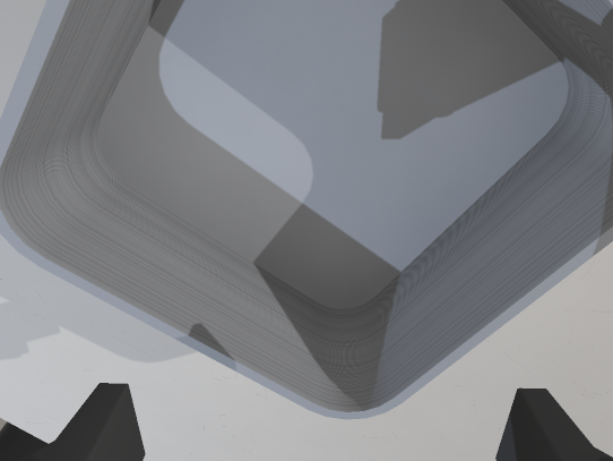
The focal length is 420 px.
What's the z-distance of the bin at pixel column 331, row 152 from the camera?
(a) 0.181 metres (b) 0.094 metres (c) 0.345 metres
a

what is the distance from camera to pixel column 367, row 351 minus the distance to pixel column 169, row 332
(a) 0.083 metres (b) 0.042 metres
b

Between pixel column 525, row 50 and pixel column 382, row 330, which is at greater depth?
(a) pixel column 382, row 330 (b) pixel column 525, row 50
a

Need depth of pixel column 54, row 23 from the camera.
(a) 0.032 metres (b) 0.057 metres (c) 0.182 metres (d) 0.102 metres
d

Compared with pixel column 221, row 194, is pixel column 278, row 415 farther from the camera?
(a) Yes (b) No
a

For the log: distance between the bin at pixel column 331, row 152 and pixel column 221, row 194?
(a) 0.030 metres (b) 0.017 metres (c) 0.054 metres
c

